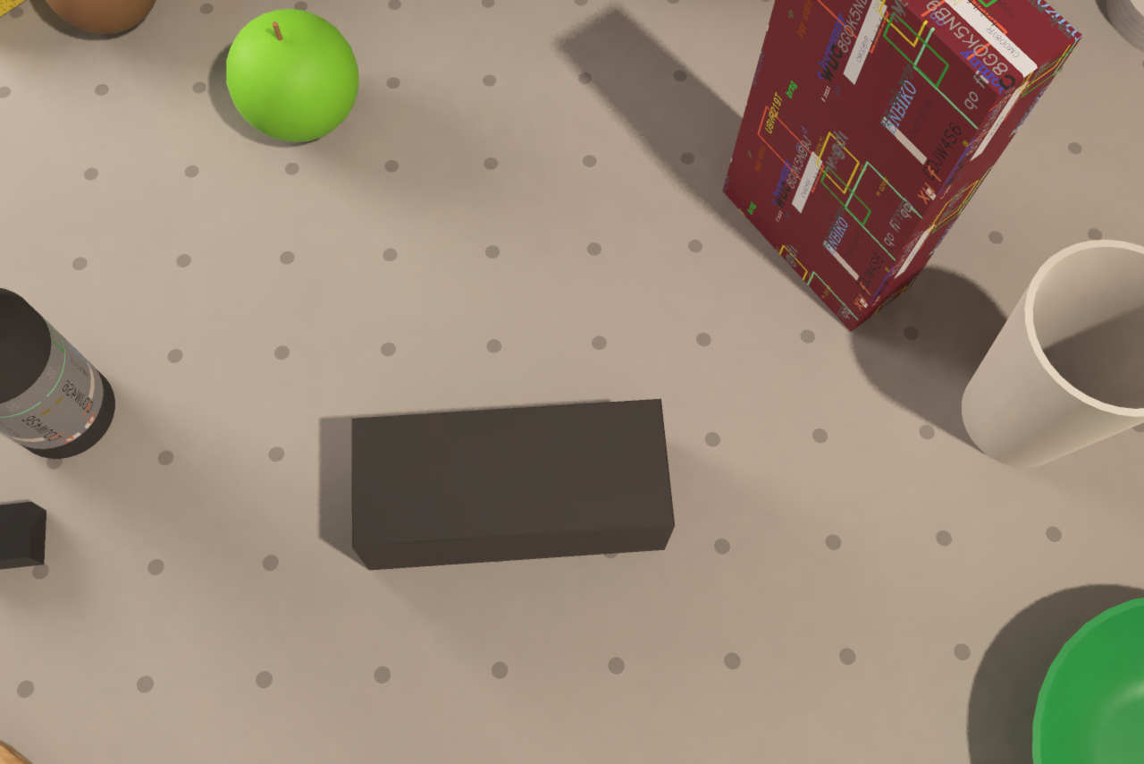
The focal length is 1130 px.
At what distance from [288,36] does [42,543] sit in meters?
0.247

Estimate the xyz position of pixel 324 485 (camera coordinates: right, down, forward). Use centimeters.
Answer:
(-10.9, 4.5, 49.4)

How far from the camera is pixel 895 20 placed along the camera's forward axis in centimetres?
37.0

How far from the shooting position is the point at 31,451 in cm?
49.1

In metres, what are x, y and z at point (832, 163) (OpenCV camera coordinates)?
(0.105, -0.088, 0.452)

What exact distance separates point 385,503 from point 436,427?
0.037m

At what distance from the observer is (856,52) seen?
1.302 ft

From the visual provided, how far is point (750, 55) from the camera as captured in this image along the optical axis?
1.898 feet

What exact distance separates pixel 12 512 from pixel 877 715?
370 millimetres

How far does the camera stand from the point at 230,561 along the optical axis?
48.2 centimetres

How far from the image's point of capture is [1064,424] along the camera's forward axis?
1.418ft

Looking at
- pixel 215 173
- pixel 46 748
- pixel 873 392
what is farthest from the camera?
pixel 215 173

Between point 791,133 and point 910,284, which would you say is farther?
point 910,284

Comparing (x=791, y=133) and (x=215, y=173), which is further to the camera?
(x=215, y=173)

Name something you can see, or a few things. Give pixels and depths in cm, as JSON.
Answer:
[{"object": "cup", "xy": [1078, 344], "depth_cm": 48.6}]

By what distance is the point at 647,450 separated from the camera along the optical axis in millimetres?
454

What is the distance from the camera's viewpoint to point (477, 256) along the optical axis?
535mm

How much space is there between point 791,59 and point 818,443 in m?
0.170
